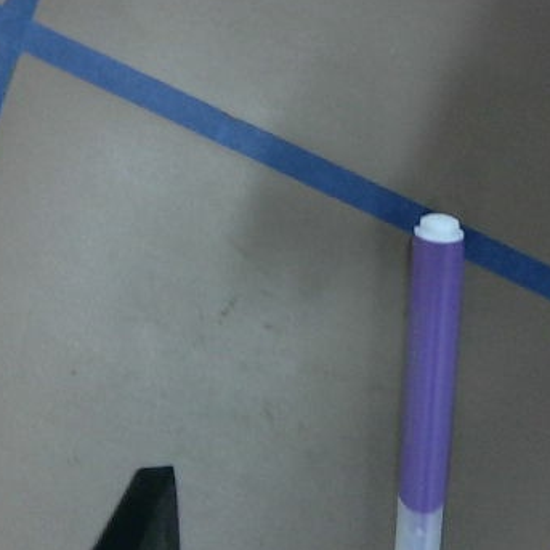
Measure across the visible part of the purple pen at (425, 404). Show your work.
Real size ≈ 1.5 cm
Edges: (405, 403), (453, 406)
Size in pixels = √((453 - 405)² + (406 - 403)²) = 48 px
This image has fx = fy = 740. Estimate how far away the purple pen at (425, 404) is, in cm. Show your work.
Distance = focal length · real size / size in pixels = 740 · 1.5 / 48 = 23.1 cm
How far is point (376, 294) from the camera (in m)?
0.224
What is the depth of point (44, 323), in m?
0.231
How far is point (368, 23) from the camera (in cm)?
20.9
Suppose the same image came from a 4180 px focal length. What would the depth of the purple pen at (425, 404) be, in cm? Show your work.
Distance = focal length · real size / size in pixels = 4180 · 1.5 / 48 = 130.6 cm
